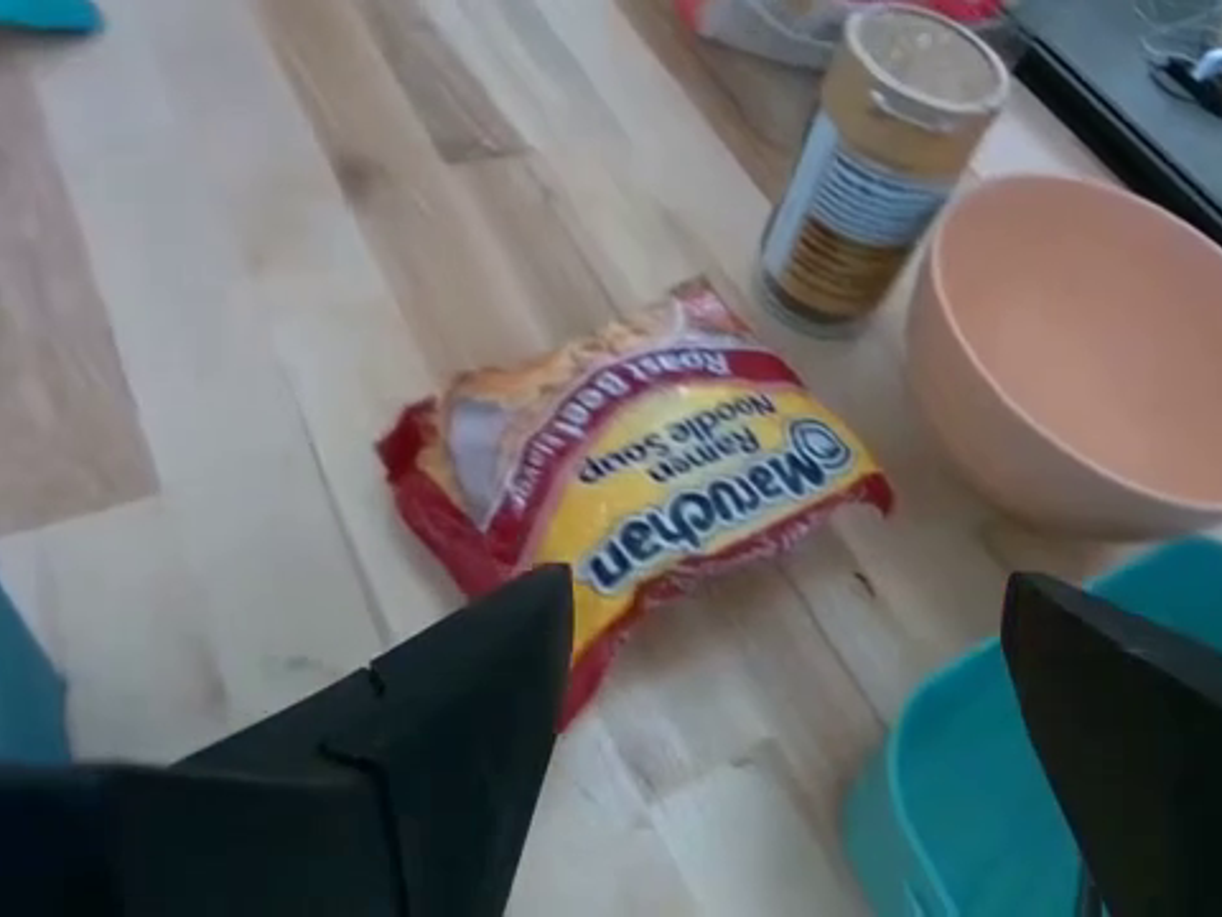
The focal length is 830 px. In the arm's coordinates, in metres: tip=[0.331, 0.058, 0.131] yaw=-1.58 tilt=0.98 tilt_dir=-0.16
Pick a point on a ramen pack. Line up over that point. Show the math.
Ramen pack: at (640, 459)
Spot straight below the gripper: (637, 824)
Offset right in the image ≈ -0.013 m
Offset up in the image ≈ 0.081 m
Image right, in the arm's axes = (cos(yaw), sin(yaw)) = (cos(-1.58), sin(-1.58)) = (-0.009, -1.000)
Image up, in the arm's axes = (-sin(yaw), cos(yaw)) = (1.000, -0.009)
Move = offset right × image right + offset up × image up = -0.013 × (-0.009, -1.000) + 0.081 × (1.000, -0.009) = (0.081, 0.012) m
New position = tip + move = (0.331, 0.058) + (0.081, 0.012) = (0.412, 0.070) m
Distance to move = √(0.081² + 0.012²) = 0.082 m
Already lined up (within 0.02 m)? 0.082 ≥ 0.02, so no
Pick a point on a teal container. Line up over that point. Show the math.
Teal container: at (961, 849)
Spot straight below the gripper: (637, 824)
Offset right in the image ≈ 0.097 m
Offset up in the image ≈ -0.002 m
Image right, in the arm's axes = (cos(yaw), sin(yaw)) = (cos(-1.58), sin(-1.58)) = (-0.009, -1.000)
Image up, in the arm's axes = (-sin(yaw), cos(yaw)) = (1.000, -0.009)
Move = offset right × image right + offset up × image up = 0.097 × (-0.009, -1.000) + (-0.002) × (1.000, -0.009) = (-0.003, -0.097) m
New position = tip + move = (0.331, 0.058) + (-0.003, -0.097) = (0.328, -0.039) m
Distance to move = √((-0.003)² + (-0.097)²) = 0.097 m
Already lined up (within 0.02 m)? 0.097 ≥ 0.02, so no
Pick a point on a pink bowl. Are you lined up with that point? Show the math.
Pink bowl: at (1113, 378)
Spot straight below the gripper: (637, 824)
Offset right in the image ≈ 0.186 m
Offset up in the image ≈ 0.177 m
Image right, in the arm's axes = (cos(yaw), sin(yaw)) = (cos(-1.58), sin(-1.58)) = (-0.009, -1.000)
Image up, in the arm's axes = (-sin(yaw), cos(yaw)) = (1.000, -0.009)
Move = offset right × image right + offset up × image up = 0.186 × (-0.009, -1.000) + 0.177 × (1.000, -0.009) = (0.175, -0.188) m
New position = tip + move = (0.331, 0.058) + (0.175, -0.188) = (0.506, -0.130) m
Distance to move = √(0.175² + (-0.188)²) = 0.257 m
Lined up (within 0.02 m)? 0.257 ≥ 0.02, so no
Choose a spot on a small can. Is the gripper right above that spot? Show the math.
Small can: at (915, 85)
Spot straight below the gripper: (637, 824)
Offset right in the image ≈ 0.067 m
Offset up in the image ≈ 0.215 m
Image right, in the arm's axes = (cos(yaw), sin(yaw)) = (cos(-1.58), sin(-1.58)) = (-0.009, -1.000)
Image up, in the arm's axes = (-sin(yaw), cos(yaw)) = (1.000, -0.009)
Move = offset right × image right + offset up × image up = 0.067 × (-0.009, -1.000) + 0.215 × (1.000, -0.009) = (0.214, -0.069) m
New position = tip + move = (0.331, 0.058) + (0.214, -0.069) = (0.545, -0.011) m
Distance to move = √(0.214² + (-0.069)²) = 0.225 m
Lined up (within 0.02 m)? 0.225 ≥ 0.02, so no
